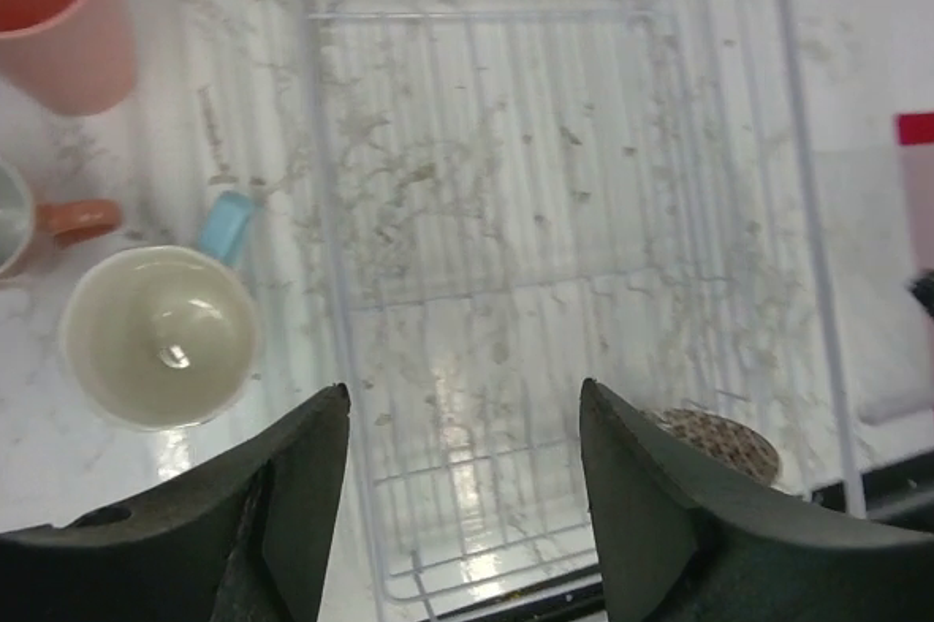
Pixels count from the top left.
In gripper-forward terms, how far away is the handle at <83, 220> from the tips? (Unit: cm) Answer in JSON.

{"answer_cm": 14.9}

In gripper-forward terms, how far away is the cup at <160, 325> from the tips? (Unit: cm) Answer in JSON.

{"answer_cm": 11.0}

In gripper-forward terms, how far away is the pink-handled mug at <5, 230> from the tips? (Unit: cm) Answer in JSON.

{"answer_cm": 18.0}

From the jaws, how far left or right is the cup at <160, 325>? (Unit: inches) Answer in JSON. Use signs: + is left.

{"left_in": 5.9}

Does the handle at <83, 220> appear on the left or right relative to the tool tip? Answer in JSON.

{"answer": "left"}

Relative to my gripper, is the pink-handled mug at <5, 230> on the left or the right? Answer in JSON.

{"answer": "left"}

